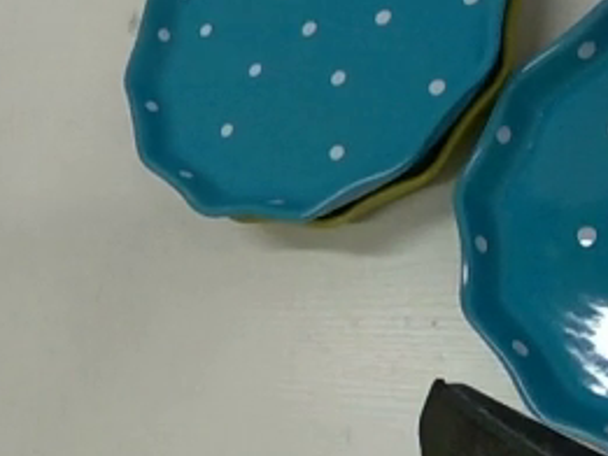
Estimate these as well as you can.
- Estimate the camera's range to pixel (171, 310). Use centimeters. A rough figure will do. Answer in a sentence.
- In this image, the depth of pixel (171, 310) is roughly 48 centimeters.
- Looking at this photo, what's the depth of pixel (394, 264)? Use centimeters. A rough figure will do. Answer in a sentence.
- The range from the camera to pixel (394, 264) is 43 centimeters.
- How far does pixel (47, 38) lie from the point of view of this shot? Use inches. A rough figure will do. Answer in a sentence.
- The range from the camera to pixel (47, 38) is 23 inches.
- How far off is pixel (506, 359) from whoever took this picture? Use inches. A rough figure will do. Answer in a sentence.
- Pixel (506, 359) has a depth from the camera of 15 inches.
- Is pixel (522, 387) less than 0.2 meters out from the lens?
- No.
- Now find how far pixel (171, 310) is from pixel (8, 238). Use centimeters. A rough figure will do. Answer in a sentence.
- The real-world distance between pixel (8, 238) and pixel (171, 310) is approximately 14 centimeters.
